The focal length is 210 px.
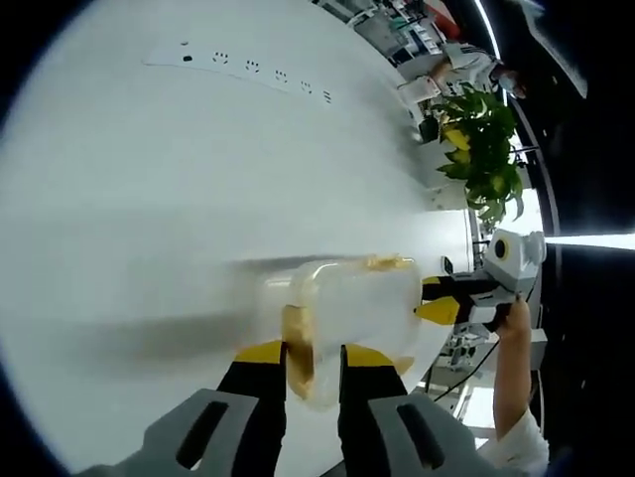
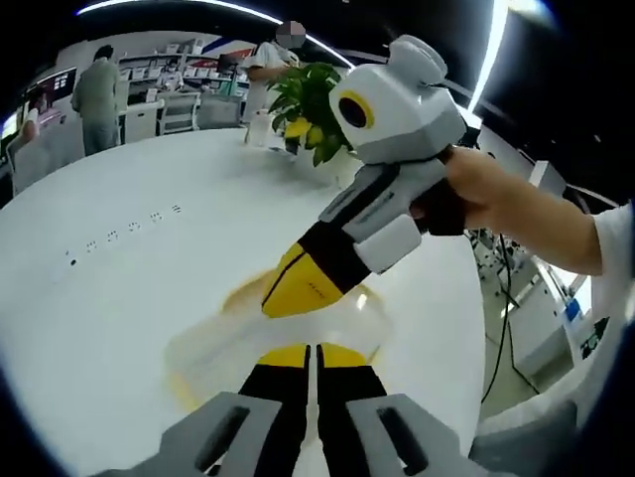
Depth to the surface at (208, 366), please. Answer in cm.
15.3
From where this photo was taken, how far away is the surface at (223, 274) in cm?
24.1
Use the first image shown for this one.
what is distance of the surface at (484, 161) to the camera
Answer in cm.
32.4
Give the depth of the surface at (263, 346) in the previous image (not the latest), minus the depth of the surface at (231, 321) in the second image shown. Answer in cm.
-10.3
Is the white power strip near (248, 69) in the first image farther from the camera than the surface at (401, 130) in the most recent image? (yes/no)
yes
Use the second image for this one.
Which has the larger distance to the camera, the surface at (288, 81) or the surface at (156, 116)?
surface at (156, 116)
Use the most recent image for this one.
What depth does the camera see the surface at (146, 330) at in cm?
15.0
